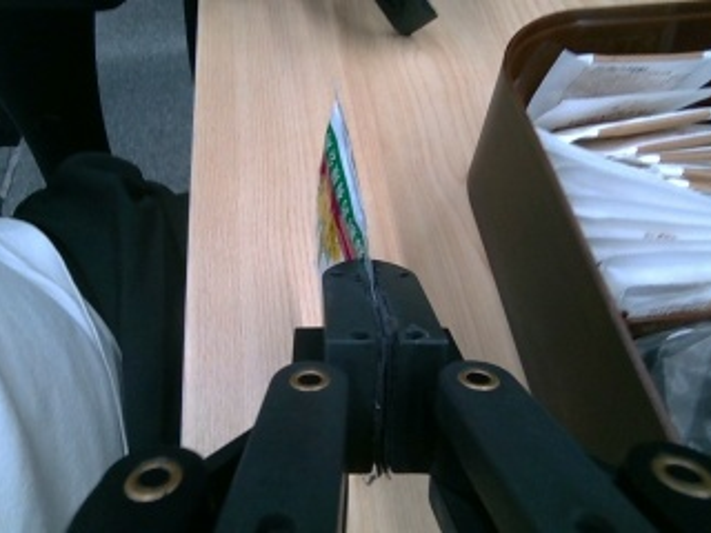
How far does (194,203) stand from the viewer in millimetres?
218

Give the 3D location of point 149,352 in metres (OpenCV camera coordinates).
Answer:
(-0.093, 0.039, 0.213)

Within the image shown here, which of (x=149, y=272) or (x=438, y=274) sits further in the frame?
(x=149, y=272)

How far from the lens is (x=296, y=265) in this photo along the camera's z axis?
201 millimetres

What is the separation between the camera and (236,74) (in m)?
0.265

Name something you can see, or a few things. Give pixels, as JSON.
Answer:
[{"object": "thin flat packet", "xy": [341, 187]}]

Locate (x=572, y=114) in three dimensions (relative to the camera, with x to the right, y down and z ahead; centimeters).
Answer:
(8.6, -6.1, 19.7)

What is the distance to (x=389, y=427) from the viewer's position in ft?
0.266

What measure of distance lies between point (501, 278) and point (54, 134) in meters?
0.318

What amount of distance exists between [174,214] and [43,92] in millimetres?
136

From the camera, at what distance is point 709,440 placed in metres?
0.117

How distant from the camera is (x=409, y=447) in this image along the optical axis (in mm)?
82

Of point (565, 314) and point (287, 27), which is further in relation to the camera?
point (287, 27)

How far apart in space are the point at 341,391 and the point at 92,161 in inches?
10.92

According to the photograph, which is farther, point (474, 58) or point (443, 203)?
point (474, 58)

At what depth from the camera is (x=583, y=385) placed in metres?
0.139

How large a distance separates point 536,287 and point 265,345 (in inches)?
3.88

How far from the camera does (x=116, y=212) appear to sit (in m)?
0.256
